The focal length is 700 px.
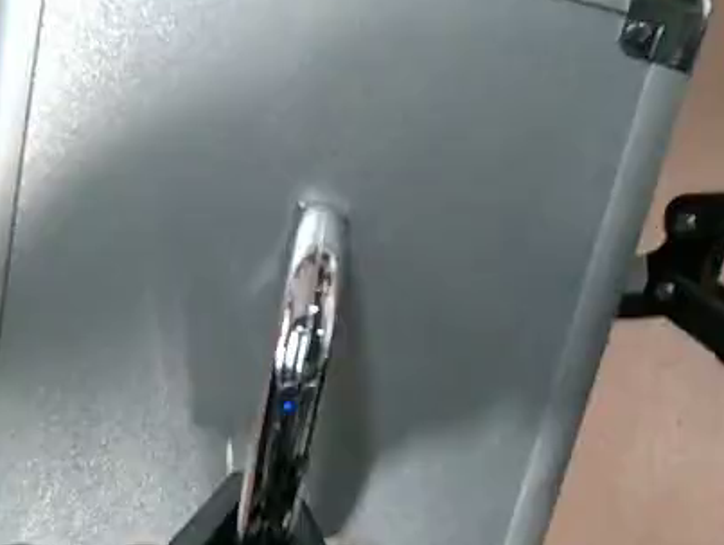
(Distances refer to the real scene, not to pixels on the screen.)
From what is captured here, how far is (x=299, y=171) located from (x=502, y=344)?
0.202 feet

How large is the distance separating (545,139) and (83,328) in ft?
0.352

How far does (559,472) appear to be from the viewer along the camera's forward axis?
17.5 cm

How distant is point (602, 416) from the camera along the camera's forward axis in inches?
13.91

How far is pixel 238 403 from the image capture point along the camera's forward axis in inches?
6.16

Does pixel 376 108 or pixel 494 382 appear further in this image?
pixel 494 382

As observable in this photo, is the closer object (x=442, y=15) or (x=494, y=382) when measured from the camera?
(x=442, y=15)

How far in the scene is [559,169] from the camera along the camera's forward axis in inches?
6.10

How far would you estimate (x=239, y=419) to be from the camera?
0.517 feet

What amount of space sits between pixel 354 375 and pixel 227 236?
43mm

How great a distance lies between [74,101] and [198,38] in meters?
0.028

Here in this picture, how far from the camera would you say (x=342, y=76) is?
142mm

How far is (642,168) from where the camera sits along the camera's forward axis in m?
0.159

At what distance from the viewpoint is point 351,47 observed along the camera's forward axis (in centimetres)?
14.1

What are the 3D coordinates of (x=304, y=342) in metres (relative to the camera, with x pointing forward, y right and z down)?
(0.123, -0.010, 0.012)

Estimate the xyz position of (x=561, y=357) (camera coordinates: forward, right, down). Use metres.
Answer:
(0.168, 0.046, 0.020)

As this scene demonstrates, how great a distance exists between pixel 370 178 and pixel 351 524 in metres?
0.081

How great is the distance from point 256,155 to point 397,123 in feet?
0.099

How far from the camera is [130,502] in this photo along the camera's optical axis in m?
0.156

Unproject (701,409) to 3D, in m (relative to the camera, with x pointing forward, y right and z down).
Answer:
(0.357, 0.167, 0.068)

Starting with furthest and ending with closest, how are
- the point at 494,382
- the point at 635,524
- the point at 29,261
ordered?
1. the point at 635,524
2. the point at 494,382
3. the point at 29,261

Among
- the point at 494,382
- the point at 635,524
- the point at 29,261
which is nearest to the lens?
the point at 29,261

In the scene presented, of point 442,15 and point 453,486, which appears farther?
point 453,486
